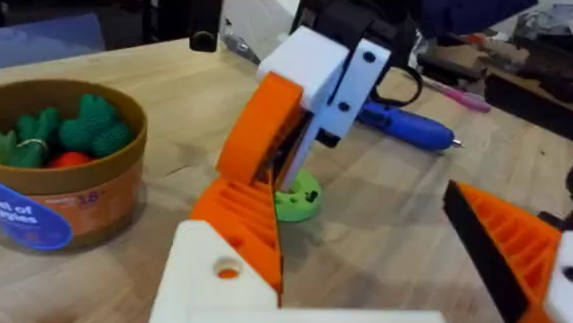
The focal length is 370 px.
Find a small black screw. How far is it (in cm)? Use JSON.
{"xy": [369, 56], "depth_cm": 20.5}
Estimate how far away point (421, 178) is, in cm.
54.6
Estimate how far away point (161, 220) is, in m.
0.37
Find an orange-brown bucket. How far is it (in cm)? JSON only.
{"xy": [88, 192], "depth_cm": 27.7}
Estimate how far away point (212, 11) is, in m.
0.30
